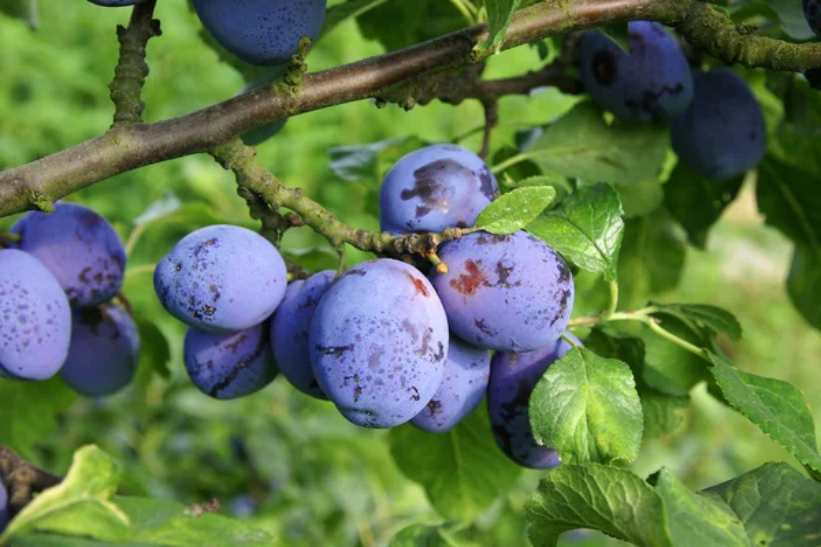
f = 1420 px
How long is the plum cluster at pixel x=385, y=313 at its longest point?
1) 1 inch
2) 2 inches
3) 4 inches
4) 3 inches
Answer: 3
Would the dark purple plum at pixel x=379, y=343 make it through a 2.8 inches-wide passage?
1) Yes
2) No
Answer: 1
What distance separates the green leaf at pixel x=601, y=148 from the camera?
1) 20 inches
2) 30 inches
3) 13 inches
Answer: 1
Report the point-to-point distance between the dark purple plum at pixel x=379, y=343 and the green leaf at pixel x=601, y=148.
1) 3 inches
2) 4 inches
3) 2 inches
4) 7 inches
Answer: 4
Checking: how far is the dark purple plum at pixel x=379, y=343 from my camera right now?
1) 10 inches
2) 14 inches
Answer: 2
